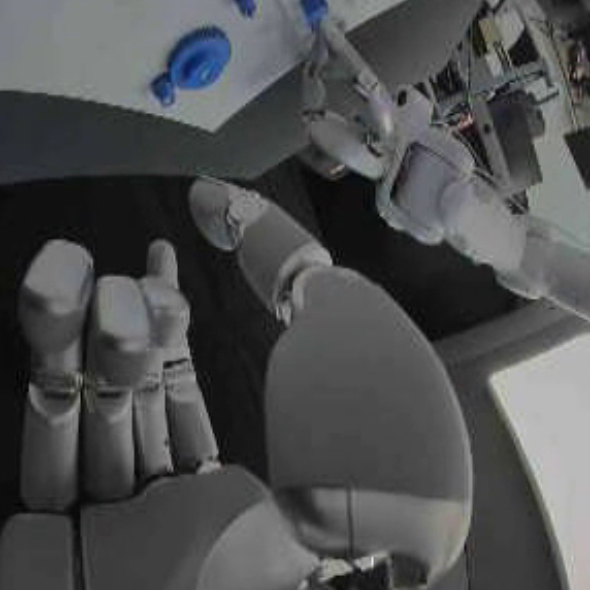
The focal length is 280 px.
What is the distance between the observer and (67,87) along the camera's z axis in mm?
146

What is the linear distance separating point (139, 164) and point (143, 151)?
0.093 feet

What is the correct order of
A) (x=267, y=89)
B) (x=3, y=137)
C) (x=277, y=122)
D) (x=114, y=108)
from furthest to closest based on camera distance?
(x=277, y=122)
(x=267, y=89)
(x=114, y=108)
(x=3, y=137)

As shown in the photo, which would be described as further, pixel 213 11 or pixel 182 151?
pixel 182 151

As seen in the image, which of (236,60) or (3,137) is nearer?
(3,137)

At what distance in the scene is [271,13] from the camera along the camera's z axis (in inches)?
8.45

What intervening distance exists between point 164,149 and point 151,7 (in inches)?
9.36

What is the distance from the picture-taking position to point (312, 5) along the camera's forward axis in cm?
20.5

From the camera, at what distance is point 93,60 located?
145mm

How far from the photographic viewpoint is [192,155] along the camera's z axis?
0.440 metres

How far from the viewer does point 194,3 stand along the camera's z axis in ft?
0.522

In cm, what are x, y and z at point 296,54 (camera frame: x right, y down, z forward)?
(1.5, -24.4, 31.1)

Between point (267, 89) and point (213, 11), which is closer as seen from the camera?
point (213, 11)

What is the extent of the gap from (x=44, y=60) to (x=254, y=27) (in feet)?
0.621

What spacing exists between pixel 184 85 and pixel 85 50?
0.099m

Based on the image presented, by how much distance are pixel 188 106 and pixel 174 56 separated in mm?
102

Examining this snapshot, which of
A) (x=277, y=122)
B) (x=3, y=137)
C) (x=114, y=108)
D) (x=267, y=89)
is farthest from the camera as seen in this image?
(x=277, y=122)

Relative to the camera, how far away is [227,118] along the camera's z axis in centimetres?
39.0

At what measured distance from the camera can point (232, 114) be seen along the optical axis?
381mm

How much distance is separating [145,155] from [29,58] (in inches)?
9.47

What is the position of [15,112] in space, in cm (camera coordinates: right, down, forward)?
(-20.8, -12.3, 12.4)

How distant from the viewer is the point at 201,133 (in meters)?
0.382

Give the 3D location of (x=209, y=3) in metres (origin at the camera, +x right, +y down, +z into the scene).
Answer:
(-0.054, -0.186, 0.167)
